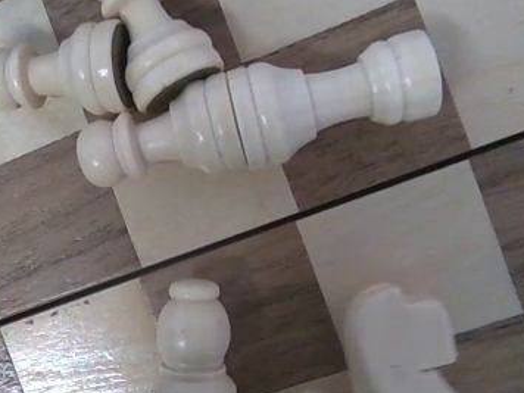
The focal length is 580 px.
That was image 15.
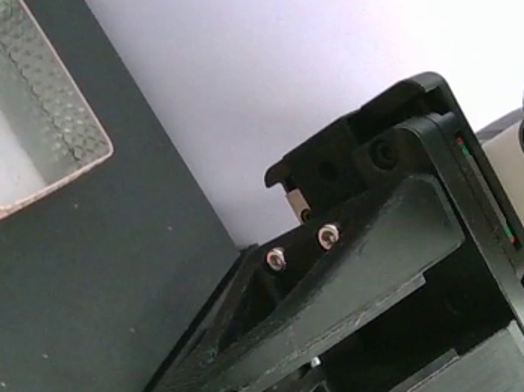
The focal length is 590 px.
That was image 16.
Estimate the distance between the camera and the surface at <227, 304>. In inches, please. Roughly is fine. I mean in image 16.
Looks like 6 in.
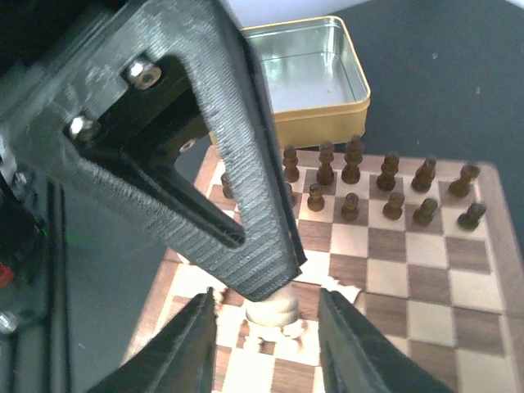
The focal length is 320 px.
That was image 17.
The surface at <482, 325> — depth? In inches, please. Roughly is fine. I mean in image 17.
About 9 in.
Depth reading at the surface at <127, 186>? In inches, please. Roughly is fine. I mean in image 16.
About 25 in.
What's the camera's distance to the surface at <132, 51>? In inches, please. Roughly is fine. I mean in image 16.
Maybe 31 in.
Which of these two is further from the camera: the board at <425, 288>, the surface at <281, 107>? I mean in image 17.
The more distant is the surface at <281, 107>.
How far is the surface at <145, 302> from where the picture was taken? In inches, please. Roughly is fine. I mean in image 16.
I'd say 23 in.
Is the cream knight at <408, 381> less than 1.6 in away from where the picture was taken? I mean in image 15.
no
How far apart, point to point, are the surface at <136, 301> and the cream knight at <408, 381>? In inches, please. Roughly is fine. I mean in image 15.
The distance is about 2 in.
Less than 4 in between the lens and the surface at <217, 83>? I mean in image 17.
yes
